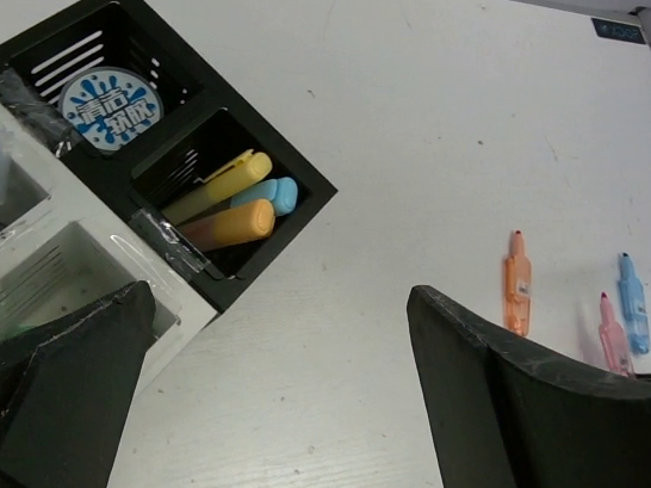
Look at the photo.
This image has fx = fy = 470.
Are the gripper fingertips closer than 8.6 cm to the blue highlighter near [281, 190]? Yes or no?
no
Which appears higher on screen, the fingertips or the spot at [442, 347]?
the fingertips
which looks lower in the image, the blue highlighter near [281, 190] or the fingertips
the fingertips
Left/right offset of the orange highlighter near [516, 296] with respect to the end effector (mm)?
227 mm right
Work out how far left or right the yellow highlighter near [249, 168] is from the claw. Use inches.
0.9 in left
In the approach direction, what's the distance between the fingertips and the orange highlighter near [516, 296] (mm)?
174 mm
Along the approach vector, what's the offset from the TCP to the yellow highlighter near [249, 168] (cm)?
12.5 cm
